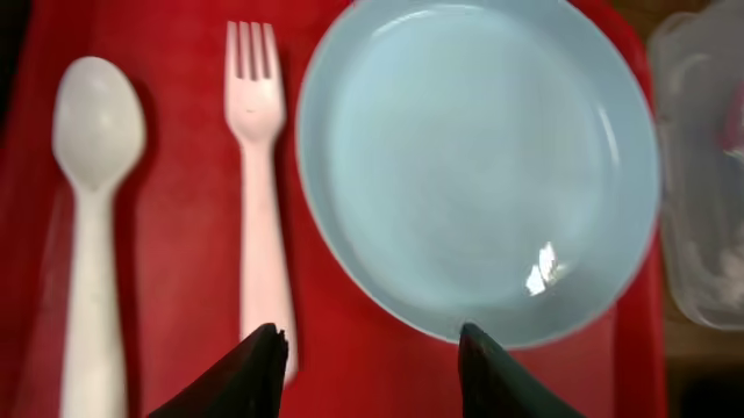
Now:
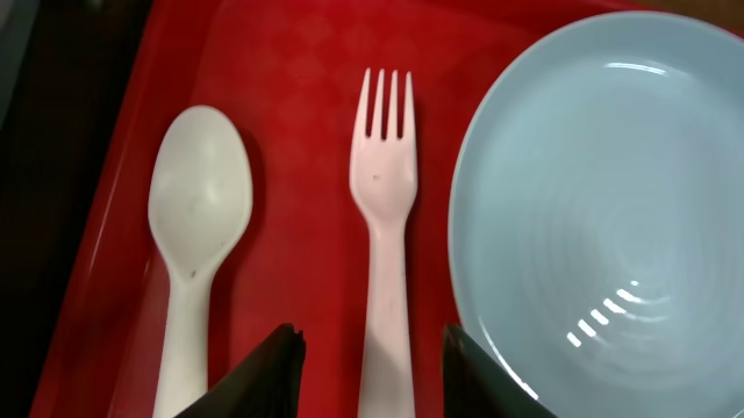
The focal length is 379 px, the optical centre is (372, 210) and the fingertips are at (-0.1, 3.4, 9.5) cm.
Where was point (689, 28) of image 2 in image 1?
out of view
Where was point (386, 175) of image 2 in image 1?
[257, 109]
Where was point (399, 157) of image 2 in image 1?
[267, 93]
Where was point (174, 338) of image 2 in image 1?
[82, 239]
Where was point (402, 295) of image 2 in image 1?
[272, 197]
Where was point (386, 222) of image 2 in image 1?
[257, 145]
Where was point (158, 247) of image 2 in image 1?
[64, 170]
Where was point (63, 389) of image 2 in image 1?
out of view
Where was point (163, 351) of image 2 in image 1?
[72, 251]
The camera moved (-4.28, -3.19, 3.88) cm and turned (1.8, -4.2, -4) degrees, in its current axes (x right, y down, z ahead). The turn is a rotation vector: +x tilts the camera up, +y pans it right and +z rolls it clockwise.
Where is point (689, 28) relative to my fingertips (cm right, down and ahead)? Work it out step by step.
Match in image 1: out of view, so can't triangulate
Depth ≈ 15.4 cm
Right of the camera ≈ 13.1 cm
Down from the camera ≈ -7.5 cm
From the fingertips = (right, down, depth) - fingertips = (13.1, -7.5, 15.4) - (-0.1, 3.4, 9.5) = (13.2, -10.9, 5.9) cm
Between the fingers? no
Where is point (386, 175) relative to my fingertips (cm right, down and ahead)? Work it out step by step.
Match in image 1: (257, 109)
Lens distortion: small
With the camera's turn undone = (257, 109) rotated by (-1.8, 4.2, 4) degrees = (294, 117)
Parallax in x = 294 - 386 = -92 px
Pixels from centre = 294 - 372 = -78 px
Depth = (focal length * move right - pixels from centre * move ahead) / parallax = (379 * (-4.28) - (-78) * 3.88) / (-92) = (-1622.12 - (-302.64)) / (-92) = -1319.48 / (-92) = 14.3 cm
Right of the camera = (x - centre x) * depth / focal length = (386 - 372) * 14.3 / 379 = 0.5 cm
Down from the camera = (y - centre y) * depth / focal length = (175 - 210) * 14.3 / 379 = -1.3 cm
From the fingertips = (right, down, depth) - fingertips = (0.5, -1.3, 14.3) - (-0.1, 3.4, 9.5) = (0.6, -4.7, 4.8) cm
Between the fingers? no
